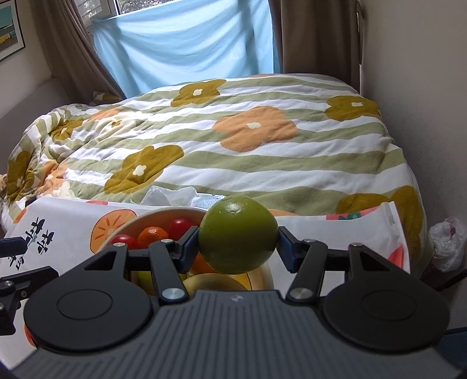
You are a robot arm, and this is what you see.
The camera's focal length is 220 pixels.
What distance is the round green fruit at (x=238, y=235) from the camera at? 11.3 cm.
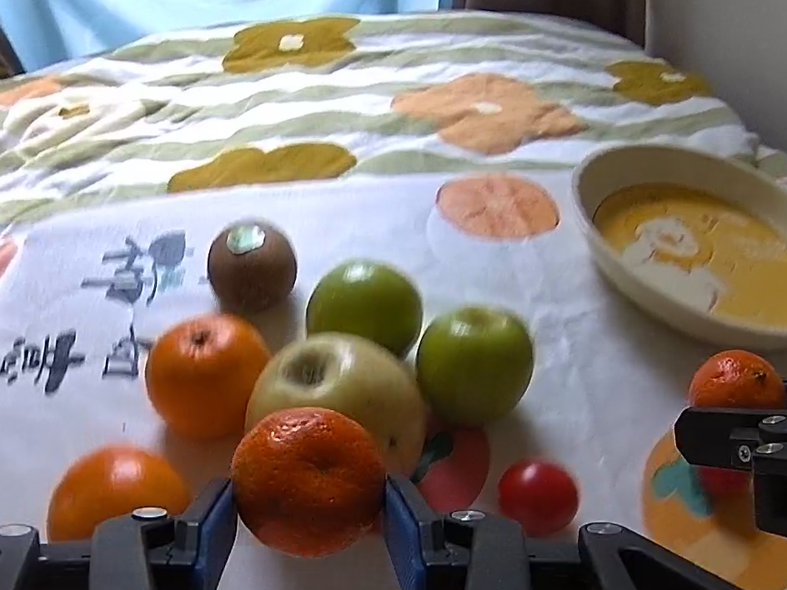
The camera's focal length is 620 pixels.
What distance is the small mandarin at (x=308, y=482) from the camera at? 13.6 cm.
